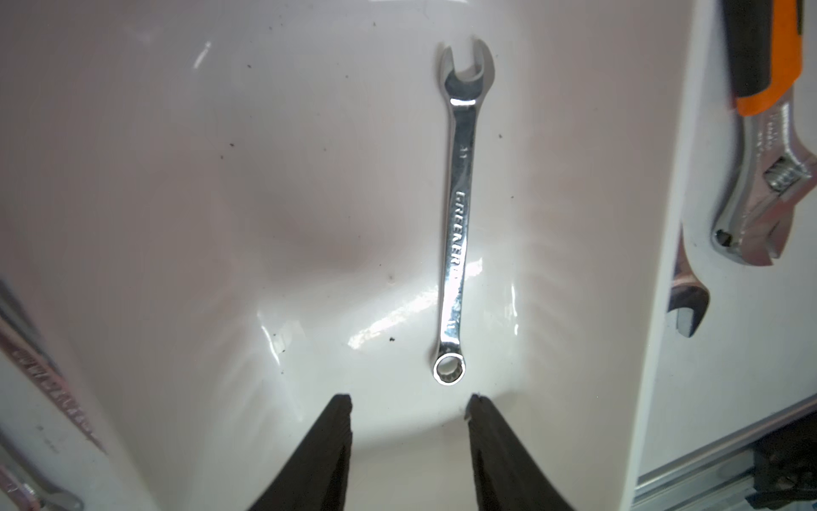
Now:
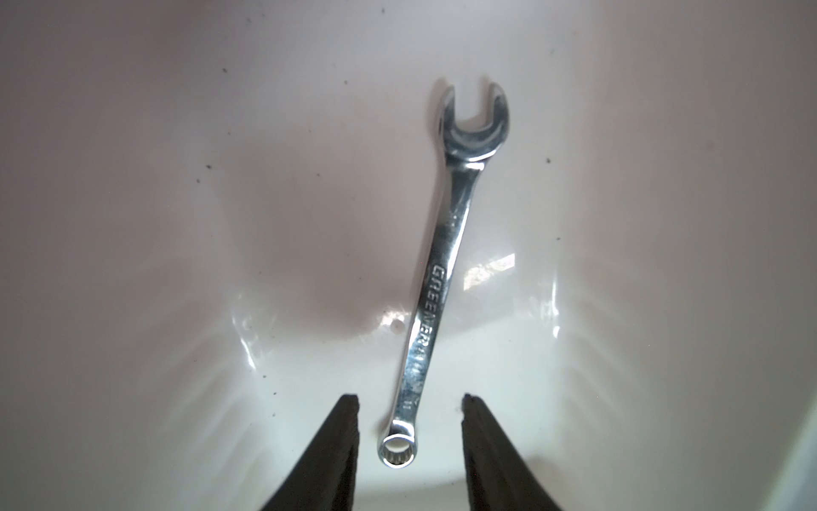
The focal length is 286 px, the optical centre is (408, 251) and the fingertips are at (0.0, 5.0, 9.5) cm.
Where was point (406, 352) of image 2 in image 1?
[443, 274]
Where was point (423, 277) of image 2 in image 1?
[443, 207]
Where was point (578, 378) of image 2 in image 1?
[541, 313]
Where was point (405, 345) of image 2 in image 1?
[440, 269]
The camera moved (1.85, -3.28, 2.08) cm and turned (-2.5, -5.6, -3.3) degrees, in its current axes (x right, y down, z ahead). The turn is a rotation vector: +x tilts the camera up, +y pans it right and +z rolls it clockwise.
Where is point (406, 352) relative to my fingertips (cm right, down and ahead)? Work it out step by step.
In image 1: (443, 274)
Lens distortion: small
Corrected for the turn = (443, 274) rotated by (2.5, 5.6, 3.3) degrees = (471, 265)
Parallax in y = 265 − 352 = -87 px
Pixels from centre = 265 − 251 = 14 px
Depth = (focal length × move down − pixels from centre × move ahead) ÷ parallax = (286 × (-3.28) − 14 × 2.08) ÷ (-87) = (-938.08 − 29.12) ÷ (-87) = -967.2 ÷ (-87) = 11.1 cm
Right of the camera ≈ -0.1 cm
Down from the camera ≈ 3.7 cm
Offset = (right, down, depth) − fingertips = (-0.1, 3.7, 11.1) − (0.0, 5.0, 9.5) = (-0.1, -1.3, 1.6) cm
If I closed now, would that point be between the fingertips? no
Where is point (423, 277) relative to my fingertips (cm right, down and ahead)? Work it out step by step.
In image 1: (443, 207)
Lens distortion: small
Corrected for the turn = (443, 207) rotated by (2.5, 5.6, 3.3) degrees = (475, 196)
Parallax in y = 196 − 277 = -81 px
Pixels from centre = 196 − 251 = -55 px
Depth = (focal length × move down − pixels from centre × move ahead) ÷ parallax = (286 × (-3.28) − (-55) × 2.08) ÷ (-81) = (-938.08 − (-114.4)) ÷ (-81) = -823.68 ÷ (-81) = 10.2 cm
Right of the camera = (x − centre x) × depth ÷ focal length = (423 − 408) × 10.2 ÷ 286 = 0.5 cm
Down from the camera = (y − centre y) × depth ÷ focal length = (277 − 251) × 10.2 ÷ 286 = 0.9 cm
Offset = (right, down, depth) − fingertips = (0.5, 0.9, 10.2) − (0.0, 5.0, 9.5) = (0.5, -4.1, 0.7) cm
If I closed now, would that point be between the fingertips? no
